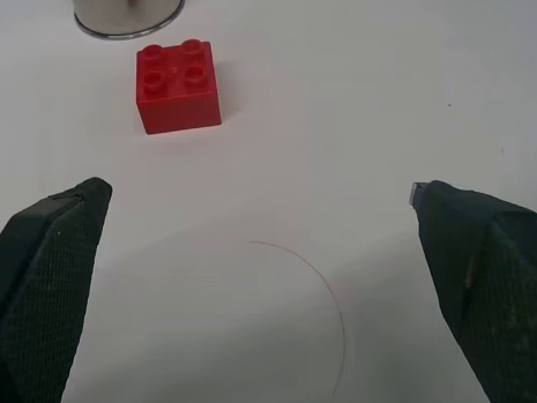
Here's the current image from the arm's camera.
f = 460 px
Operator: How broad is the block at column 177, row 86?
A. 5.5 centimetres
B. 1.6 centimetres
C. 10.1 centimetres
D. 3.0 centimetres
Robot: D
